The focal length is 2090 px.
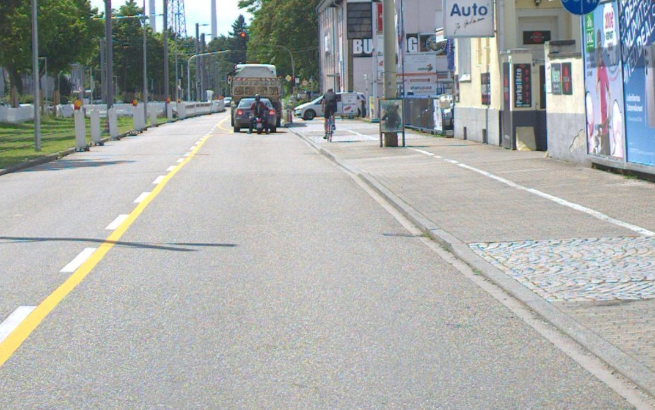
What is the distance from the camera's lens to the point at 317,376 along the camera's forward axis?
37.5 feet

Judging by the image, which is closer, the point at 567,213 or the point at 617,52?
the point at 567,213

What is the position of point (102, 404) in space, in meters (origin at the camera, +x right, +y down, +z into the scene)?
(-1.11, 0.97, 10.33)

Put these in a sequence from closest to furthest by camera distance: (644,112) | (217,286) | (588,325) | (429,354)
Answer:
(429,354) → (588,325) → (217,286) → (644,112)

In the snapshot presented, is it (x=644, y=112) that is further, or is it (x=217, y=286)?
(x=644, y=112)

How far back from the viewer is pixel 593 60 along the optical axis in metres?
38.7

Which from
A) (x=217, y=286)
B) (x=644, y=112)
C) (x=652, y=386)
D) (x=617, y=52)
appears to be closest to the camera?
(x=652, y=386)

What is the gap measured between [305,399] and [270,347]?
6.92ft

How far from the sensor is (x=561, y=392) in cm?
1097

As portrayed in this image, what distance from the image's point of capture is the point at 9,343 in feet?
41.5

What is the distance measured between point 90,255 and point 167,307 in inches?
165

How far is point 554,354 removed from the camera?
12.6 metres

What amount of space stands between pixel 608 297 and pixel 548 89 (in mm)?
32641

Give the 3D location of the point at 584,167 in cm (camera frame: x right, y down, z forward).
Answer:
(412, -59, 3362)

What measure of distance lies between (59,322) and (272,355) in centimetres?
216

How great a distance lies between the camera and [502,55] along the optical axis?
178 ft

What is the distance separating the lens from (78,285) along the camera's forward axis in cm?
1630

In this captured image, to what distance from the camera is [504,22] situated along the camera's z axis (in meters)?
51.2

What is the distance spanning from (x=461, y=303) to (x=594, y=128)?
24.0 m

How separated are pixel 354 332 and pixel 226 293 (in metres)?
2.56

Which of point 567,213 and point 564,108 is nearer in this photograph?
point 567,213

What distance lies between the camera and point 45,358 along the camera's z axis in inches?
475

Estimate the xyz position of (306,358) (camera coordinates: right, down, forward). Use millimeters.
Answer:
(-124, 883, 12151)
